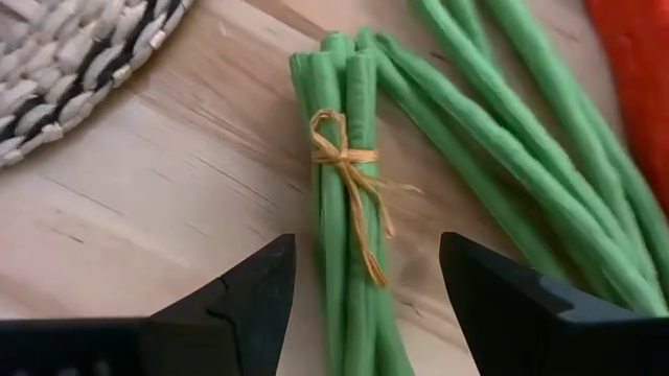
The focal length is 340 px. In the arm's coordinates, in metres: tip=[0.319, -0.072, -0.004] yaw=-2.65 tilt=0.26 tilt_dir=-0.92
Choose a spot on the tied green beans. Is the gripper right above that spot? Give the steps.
Tied green beans: at (350, 178)
Going straight down, the gripper lands at: (374, 244)
Error right in the image: about -0.007 m
Error up in the image: about 0.023 m
Image right, in the arm's axes = (cos(yaw), sin(yaw)) = (cos(-2.65), sin(-2.65)) = (-0.882, -0.472)
Image up, in the arm's axes = (-sin(yaw), cos(yaw)) = (0.472, -0.882)
Move = error right * image right + error up * image up = -0.007 * (-0.882, -0.472) + 0.023 * (0.472, -0.882) = (0.017, -0.017) m
Target = tip + move = (0.319, -0.072) + (0.017, -0.017) = (0.336, -0.089) m
Distance to move = sqrt(0.017^2 + (-0.017)^2) = 0.024 m
Lined up (within 0.02 m)? 0.024 >= 0.02, so no
